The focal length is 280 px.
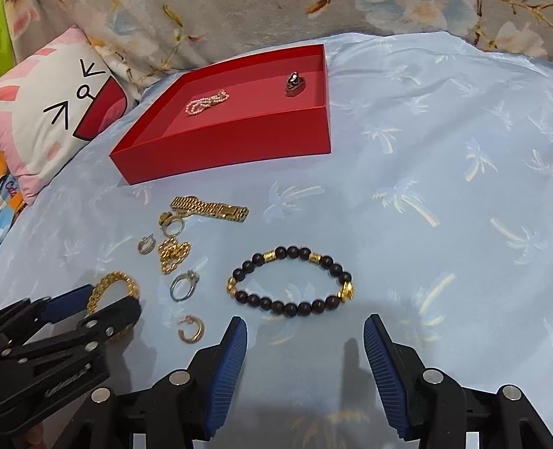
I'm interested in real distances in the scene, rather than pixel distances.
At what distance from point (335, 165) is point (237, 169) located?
0.306 ft

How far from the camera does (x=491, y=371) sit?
10.0 centimetres

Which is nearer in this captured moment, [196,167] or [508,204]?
[508,204]

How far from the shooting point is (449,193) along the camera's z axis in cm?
18.8

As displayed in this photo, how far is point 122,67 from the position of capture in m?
0.562

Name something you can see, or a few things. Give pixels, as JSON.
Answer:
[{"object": "bangle", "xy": [115, 282]}]

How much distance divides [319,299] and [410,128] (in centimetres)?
20.6

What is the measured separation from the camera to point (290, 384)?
128 millimetres

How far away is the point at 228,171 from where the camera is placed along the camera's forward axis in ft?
0.879

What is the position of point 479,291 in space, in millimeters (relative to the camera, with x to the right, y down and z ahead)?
(121, 37, 132)

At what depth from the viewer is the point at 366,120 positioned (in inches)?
10.97

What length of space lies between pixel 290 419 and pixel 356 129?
260 mm

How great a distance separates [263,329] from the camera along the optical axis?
0.153 meters

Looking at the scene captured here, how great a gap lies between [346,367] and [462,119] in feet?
0.921

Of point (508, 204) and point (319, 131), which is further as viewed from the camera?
point (319, 131)

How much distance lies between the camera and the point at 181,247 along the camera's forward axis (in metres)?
0.211

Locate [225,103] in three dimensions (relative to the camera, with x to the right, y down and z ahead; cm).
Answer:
(-7.9, -18.3, 39.1)

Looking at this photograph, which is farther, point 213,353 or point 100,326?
point 100,326
